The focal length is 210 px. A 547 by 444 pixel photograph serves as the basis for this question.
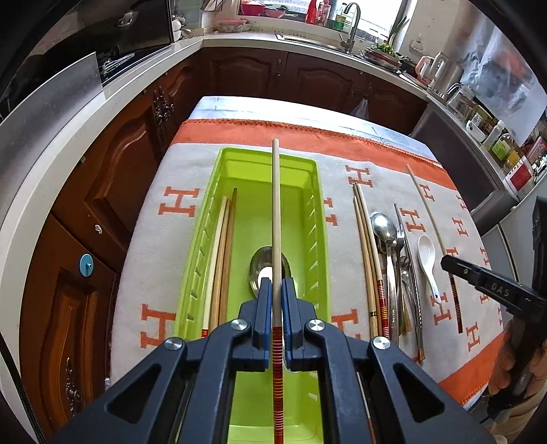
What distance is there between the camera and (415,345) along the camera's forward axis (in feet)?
0.60

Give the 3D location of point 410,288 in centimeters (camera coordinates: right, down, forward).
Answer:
(17.8, 7.3, 22.1)

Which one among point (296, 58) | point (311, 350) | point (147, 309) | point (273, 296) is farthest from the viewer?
point (296, 58)

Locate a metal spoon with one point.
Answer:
(260, 273)

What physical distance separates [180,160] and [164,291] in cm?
18.9

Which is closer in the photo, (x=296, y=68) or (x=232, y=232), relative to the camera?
(x=232, y=232)

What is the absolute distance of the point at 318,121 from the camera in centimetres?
40.1

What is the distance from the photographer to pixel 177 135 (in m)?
0.31

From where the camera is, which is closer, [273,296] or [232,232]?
[273,296]

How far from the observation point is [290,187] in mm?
272

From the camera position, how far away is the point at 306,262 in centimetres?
21.6

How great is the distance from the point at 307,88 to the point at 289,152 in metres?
0.68

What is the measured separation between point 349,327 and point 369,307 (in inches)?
1.34

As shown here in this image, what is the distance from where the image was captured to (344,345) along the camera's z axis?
66mm

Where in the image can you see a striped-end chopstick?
[276, 212]

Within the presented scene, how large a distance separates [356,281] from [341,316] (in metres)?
0.05

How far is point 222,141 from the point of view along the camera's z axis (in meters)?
0.31

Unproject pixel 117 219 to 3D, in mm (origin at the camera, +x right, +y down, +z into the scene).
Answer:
(-309, -24, 334)

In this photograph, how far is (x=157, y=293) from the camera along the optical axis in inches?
7.04
